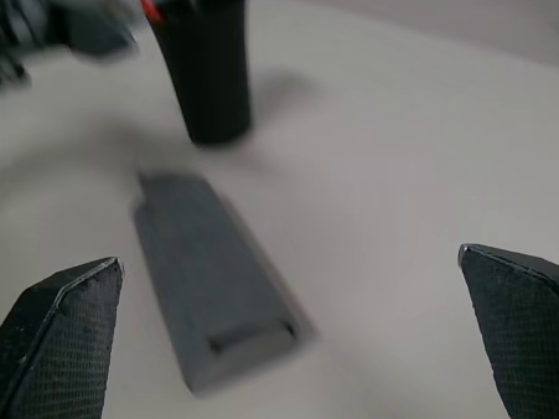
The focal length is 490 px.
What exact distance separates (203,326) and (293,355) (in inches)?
2.01

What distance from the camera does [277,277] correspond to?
30.7 cm

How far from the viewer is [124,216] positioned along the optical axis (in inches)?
14.72

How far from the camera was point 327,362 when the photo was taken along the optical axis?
253 mm

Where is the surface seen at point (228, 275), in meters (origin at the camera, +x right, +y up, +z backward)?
(-0.029, -0.038, -0.279)

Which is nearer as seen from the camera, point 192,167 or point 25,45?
point 25,45

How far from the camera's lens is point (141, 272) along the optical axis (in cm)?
32.5

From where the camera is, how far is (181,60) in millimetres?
372

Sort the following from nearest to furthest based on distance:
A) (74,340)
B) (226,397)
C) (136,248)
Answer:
1. (74,340)
2. (226,397)
3. (136,248)

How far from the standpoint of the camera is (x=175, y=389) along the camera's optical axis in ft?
0.825

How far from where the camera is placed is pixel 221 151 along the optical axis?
0.431 metres

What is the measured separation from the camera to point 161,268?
0.951 feet

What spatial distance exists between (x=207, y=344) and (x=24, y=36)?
0.628 feet

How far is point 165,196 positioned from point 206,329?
0.412 feet

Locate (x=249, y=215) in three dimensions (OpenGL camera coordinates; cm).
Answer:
(-2.2, -0.4, -35.9)

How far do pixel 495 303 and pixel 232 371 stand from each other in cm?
17.0

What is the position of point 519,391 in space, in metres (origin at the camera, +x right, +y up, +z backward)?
(0.040, -0.030, -0.081)

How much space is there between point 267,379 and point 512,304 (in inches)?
7.37

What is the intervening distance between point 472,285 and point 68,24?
274 millimetres

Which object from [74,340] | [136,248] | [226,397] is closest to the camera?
[74,340]

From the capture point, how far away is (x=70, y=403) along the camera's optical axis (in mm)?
68

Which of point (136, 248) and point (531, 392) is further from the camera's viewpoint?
point (136, 248)
